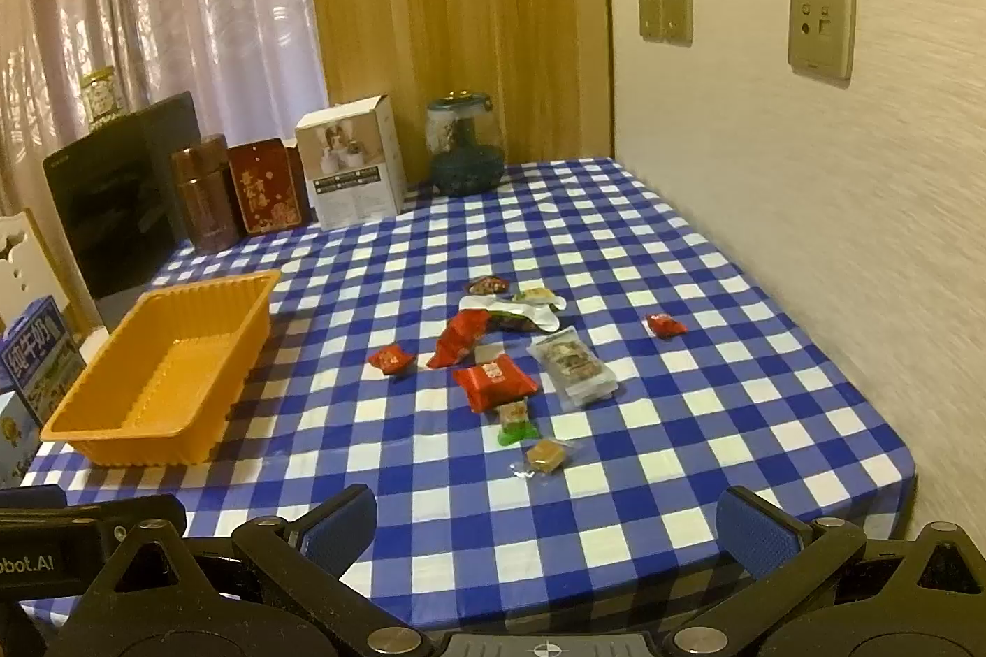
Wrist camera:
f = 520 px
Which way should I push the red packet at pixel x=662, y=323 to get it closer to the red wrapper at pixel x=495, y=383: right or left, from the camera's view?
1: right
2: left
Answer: 2
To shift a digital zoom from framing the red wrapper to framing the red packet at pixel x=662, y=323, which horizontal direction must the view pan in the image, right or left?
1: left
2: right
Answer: 2
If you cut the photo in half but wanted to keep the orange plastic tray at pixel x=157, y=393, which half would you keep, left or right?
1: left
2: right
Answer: 1
